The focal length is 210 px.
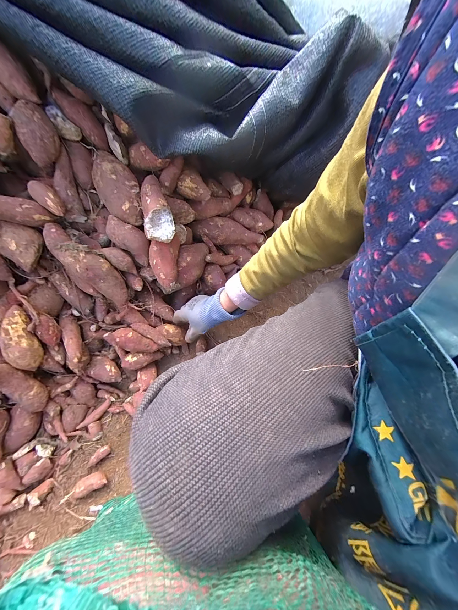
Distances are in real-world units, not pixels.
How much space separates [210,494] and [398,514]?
6.81 inches

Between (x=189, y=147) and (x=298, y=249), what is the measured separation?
259 mm

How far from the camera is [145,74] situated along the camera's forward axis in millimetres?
333

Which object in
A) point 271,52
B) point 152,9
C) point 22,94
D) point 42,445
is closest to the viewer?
point 152,9

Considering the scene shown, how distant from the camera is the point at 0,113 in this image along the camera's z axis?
351 millimetres

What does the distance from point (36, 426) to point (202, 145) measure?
64.0cm

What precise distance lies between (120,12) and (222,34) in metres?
0.161

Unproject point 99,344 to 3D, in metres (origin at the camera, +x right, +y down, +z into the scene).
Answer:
(-0.310, 0.096, 0.510)

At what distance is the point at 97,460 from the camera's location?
454 millimetres

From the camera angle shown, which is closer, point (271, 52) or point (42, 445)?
point (271, 52)

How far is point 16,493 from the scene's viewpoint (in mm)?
416

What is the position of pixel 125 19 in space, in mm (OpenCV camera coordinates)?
(-153, -424, 316)

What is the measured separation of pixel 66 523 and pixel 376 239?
27.03 inches

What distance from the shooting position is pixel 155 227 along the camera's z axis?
0.422 meters

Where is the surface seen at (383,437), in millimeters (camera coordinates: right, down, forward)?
(144, 124, 199)

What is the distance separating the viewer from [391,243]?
11.0cm

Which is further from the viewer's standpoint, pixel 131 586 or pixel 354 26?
pixel 354 26

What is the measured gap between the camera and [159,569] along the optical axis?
12.8 cm

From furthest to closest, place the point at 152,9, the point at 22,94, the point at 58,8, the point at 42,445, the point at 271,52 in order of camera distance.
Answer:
the point at 42,445, the point at 271,52, the point at 22,94, the point at 152,9, the point at 58,8

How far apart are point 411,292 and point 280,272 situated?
0.857ft

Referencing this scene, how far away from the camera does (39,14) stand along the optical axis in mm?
298

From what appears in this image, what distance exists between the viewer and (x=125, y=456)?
47.2 centimetres

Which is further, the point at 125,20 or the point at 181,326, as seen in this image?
the point at 181,326
